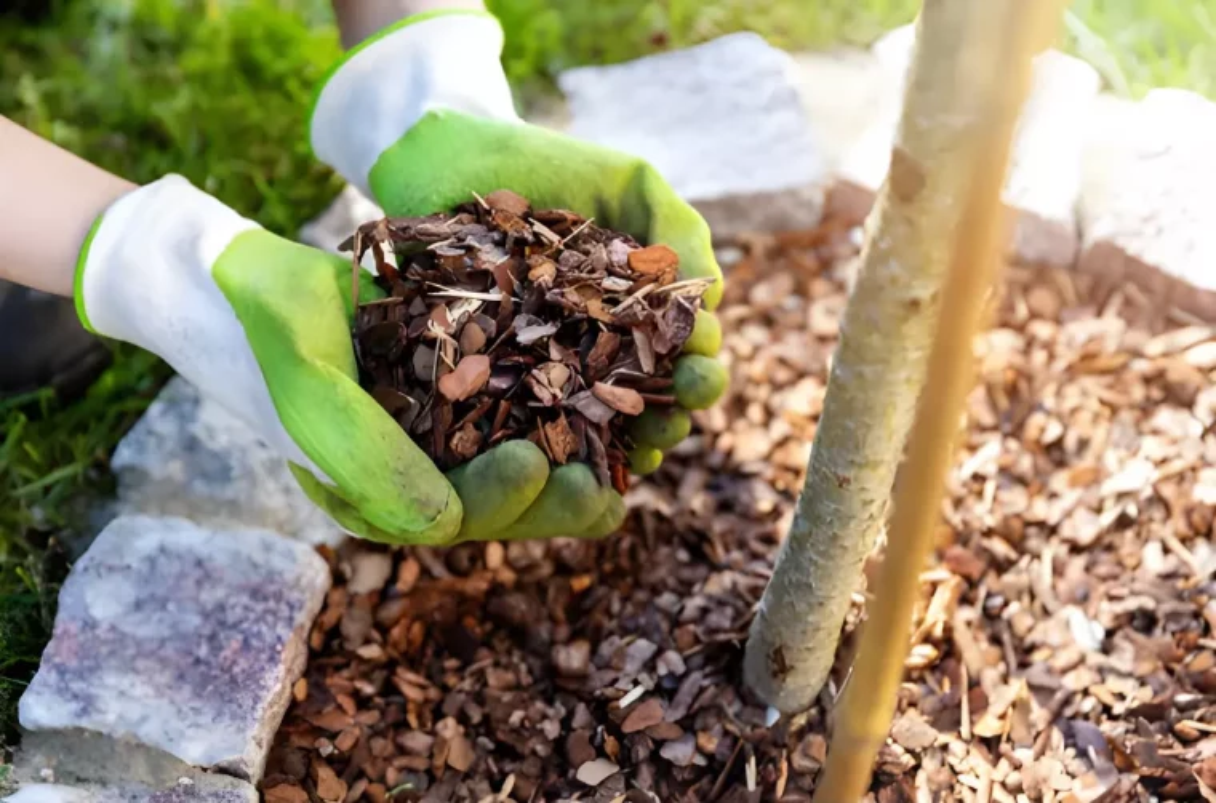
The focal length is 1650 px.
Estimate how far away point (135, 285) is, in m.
0.622
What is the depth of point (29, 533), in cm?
70.5
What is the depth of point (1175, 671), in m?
0.633
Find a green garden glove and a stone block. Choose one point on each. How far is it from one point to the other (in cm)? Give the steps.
Green garden glove: at (469, 146), depth: about 67.8 cm
Stone block: at (180, 640), depth: about 63.7 cm
Gap in the image plane: about 22.6 cm
Depth gap = 67.8 - 63.7 = 4.1 cm
Straight-line distance = sqrt(gap in the image plane^2 + depth gap^2) = sqrt(22.6^2 + 4.1^2) = 23.0 cm
